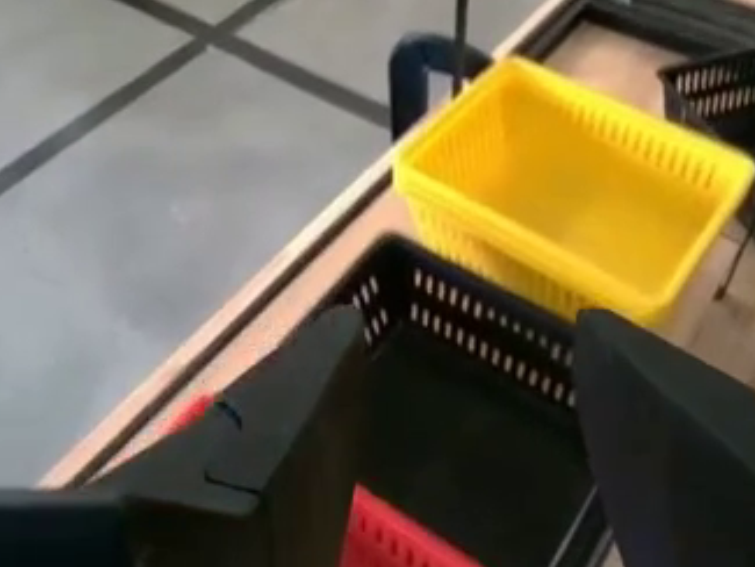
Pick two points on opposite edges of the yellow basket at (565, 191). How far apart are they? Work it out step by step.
Physical span ≈ 12.1 cm
Edges: (521, 294), (604, 97)
Apparent span = √((604 − 521)² + (294 − 97)²) = 214 px
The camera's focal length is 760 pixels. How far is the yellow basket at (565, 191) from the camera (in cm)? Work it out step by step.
Distance = focal length × physical span ÷ apparent span = 760 × 12.1 ÷ 214 = 43.0 cm
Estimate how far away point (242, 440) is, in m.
0.066
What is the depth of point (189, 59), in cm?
211.4
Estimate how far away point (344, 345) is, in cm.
9.0
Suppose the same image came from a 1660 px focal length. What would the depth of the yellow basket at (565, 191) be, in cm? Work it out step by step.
Distance = focal length × physical span ÷ apparent span = 1660 × 12.1 ÷ 214 = 93.9 cm
